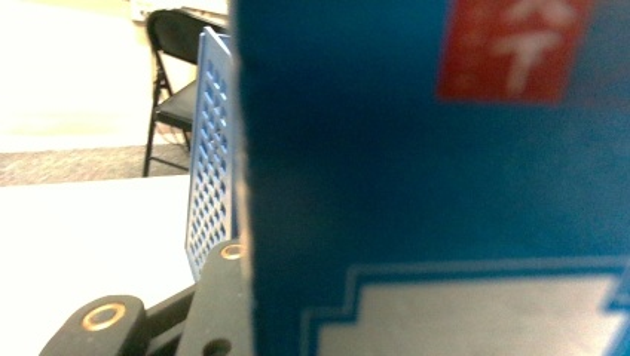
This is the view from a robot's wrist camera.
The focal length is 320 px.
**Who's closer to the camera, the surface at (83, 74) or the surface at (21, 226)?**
Closer: the surface at (21, 226)

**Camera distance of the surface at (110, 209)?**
Maybe 0.424 m.

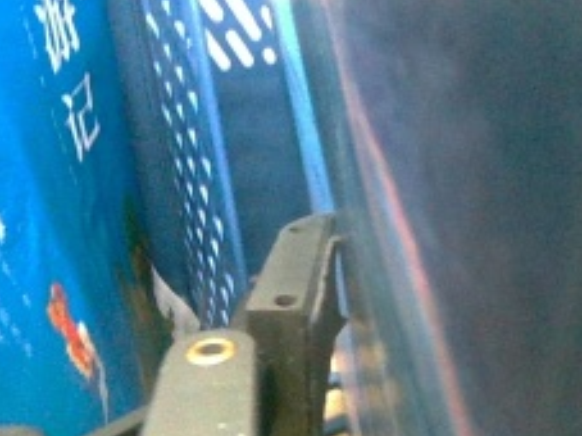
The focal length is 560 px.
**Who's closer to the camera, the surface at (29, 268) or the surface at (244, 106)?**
Closer: the surface at (29, 268)

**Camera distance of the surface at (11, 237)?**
Maybe 0.116 m.

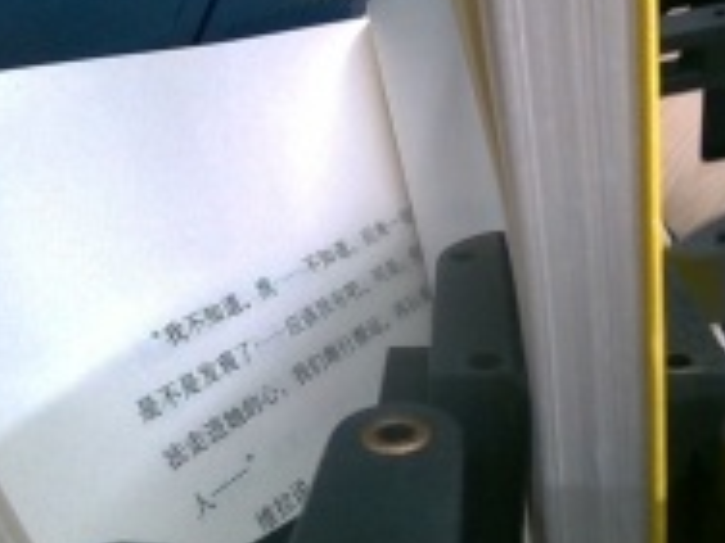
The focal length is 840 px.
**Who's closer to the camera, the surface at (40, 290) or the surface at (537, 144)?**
Closer: the surface at (537, 144)

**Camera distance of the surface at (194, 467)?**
Maybe 0.108 m.

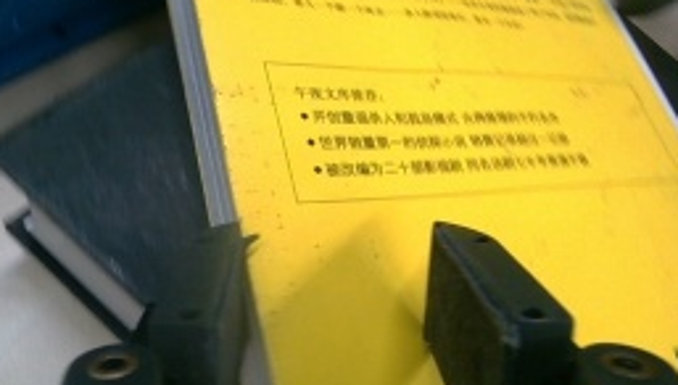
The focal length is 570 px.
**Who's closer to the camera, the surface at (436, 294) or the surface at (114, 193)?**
Closer: the surface at (436, 294)

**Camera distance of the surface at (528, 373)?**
Maybe 0.071 m.

